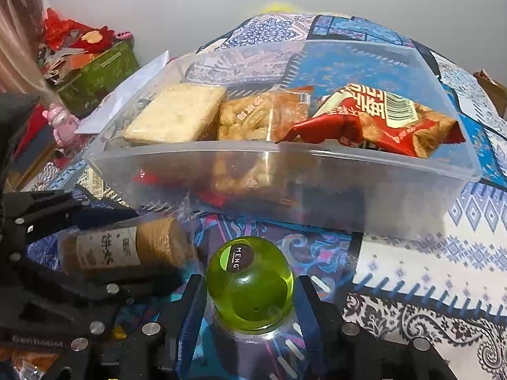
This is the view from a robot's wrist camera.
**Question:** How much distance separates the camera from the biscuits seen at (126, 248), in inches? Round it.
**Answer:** about 5 inches

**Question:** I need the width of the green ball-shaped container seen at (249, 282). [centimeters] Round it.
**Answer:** about 4 centimeters

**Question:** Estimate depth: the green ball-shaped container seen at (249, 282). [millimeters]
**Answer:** about 106 millimeters

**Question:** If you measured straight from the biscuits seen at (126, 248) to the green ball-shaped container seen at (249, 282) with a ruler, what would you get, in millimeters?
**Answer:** about 74 millimeters

